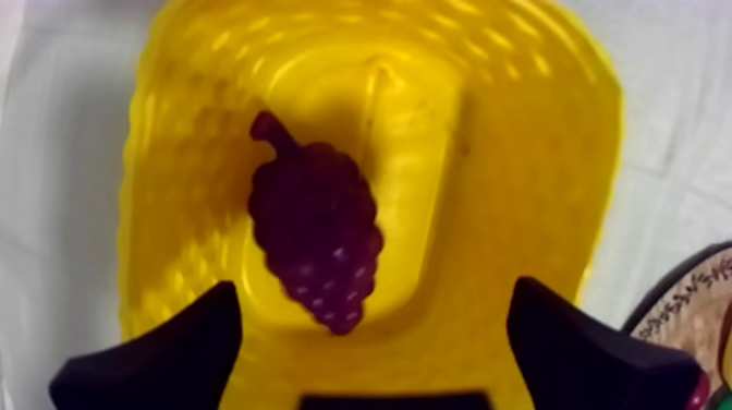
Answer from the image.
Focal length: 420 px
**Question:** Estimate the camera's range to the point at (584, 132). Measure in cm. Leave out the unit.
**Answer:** 16.5

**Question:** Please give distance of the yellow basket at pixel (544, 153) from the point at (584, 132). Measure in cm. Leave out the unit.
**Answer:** 2.9

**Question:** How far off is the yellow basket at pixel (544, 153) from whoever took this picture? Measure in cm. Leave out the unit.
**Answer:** 19.2

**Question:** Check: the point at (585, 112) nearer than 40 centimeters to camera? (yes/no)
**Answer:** yes

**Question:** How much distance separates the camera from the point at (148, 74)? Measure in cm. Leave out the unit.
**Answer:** 13.4

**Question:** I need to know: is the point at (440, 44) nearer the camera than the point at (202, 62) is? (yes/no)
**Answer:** no

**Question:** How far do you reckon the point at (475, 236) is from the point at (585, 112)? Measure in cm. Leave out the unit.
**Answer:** 10.6

